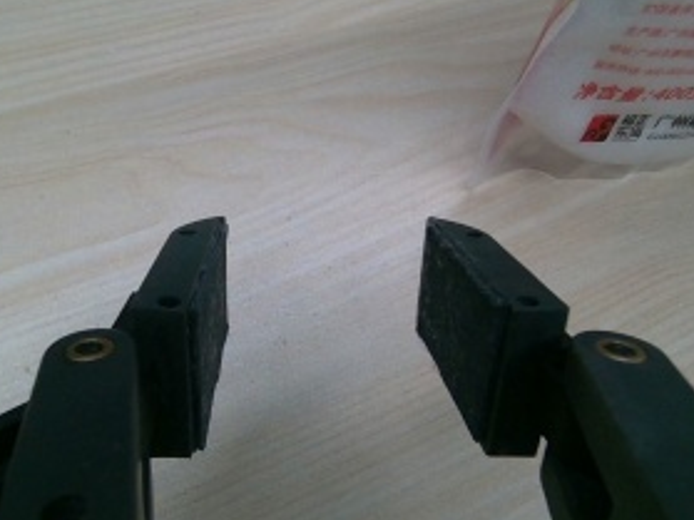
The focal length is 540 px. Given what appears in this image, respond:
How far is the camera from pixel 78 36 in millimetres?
186

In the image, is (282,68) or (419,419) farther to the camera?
(282,68)

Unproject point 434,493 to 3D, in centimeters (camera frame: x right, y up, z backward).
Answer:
(2.0, -5.4, -12.7)

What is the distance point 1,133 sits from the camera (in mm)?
160

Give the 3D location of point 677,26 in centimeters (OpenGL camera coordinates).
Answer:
(7.4, 5.3, -13.0)

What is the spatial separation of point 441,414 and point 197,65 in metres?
0.140

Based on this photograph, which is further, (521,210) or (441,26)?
(441,26)

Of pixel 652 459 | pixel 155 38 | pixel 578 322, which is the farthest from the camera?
pixel 155 38

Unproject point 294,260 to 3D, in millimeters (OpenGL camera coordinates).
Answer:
(-15, 0, -153)

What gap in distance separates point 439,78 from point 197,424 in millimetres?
159

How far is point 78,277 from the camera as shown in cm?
14.0

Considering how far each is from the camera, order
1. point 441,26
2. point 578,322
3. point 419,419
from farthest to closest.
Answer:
point 441,26 > point 578,322 > point 419,419

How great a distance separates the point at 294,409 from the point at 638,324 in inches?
3.88

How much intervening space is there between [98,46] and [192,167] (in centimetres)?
6.7

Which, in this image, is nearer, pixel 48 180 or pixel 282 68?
pixel 48 180

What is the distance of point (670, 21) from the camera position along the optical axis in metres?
0.128

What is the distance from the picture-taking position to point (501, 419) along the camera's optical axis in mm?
86

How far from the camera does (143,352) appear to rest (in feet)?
0.248

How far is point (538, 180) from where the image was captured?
0.593 ft

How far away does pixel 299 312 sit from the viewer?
0.144m

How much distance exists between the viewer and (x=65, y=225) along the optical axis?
0.147 m

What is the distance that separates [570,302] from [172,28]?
0.164 metres

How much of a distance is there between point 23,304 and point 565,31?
150mm
